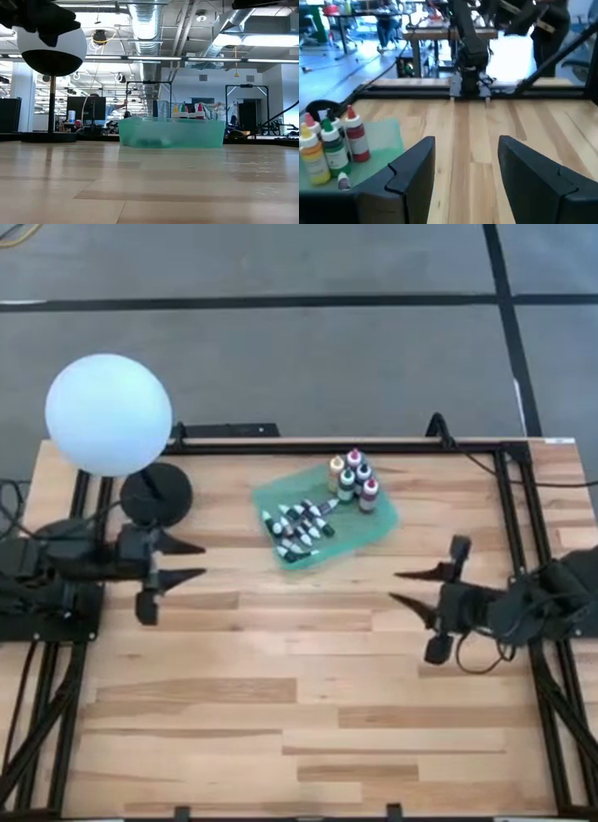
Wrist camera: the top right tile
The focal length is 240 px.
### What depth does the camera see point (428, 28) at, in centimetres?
approx. 192.1 centimetres

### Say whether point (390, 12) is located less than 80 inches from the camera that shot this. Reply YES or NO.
NO

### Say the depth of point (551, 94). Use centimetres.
approx. 72.1 centimetres

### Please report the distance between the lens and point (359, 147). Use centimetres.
approx. 45.4 centimetres

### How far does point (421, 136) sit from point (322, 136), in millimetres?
approx. 220 millimetres

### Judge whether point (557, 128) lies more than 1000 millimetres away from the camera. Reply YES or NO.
NO

